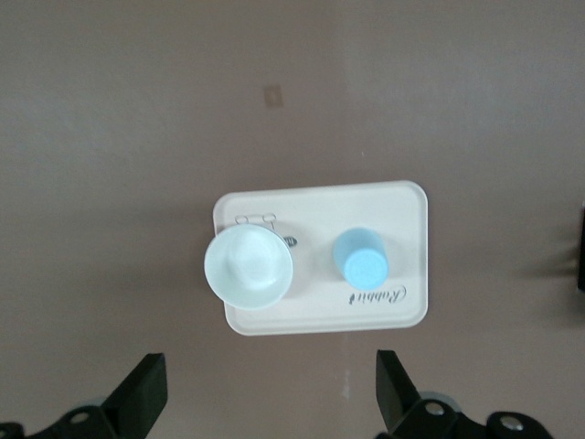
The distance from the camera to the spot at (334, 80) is 47.9 cm.
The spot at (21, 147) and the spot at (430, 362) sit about 69.9 cm from each other.
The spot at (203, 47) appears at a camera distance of 47.6 cm.
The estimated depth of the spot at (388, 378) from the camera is 12.7 cm.
